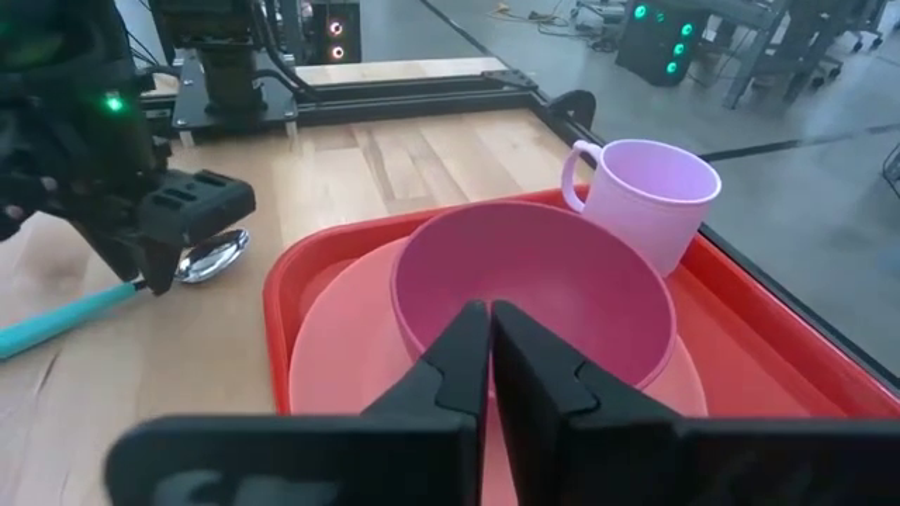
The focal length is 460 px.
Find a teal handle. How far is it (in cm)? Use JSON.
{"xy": [38, 329], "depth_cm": 28.1}
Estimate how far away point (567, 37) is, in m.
3.892
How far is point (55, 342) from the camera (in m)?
0.290
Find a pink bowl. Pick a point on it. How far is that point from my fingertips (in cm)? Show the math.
Where the fingertips would meet: pixel (493, 330), depth ≈ 10.9 cm
Pink bowl: pixel (513, 252), depth ≈ 30.4 cm
Forward = object depth - fingertip depth = 30.4 - 10.9 = 19.5 cm
Right of the fingertips ≈ 3.3 cm
Down from the fingertips ≈ -1.9 cm
Distance = √(forward² + right² + down²) = √(19.5² + 3.3² + (-1.9)²) = 19.9 cm
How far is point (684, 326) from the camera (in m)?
0.338
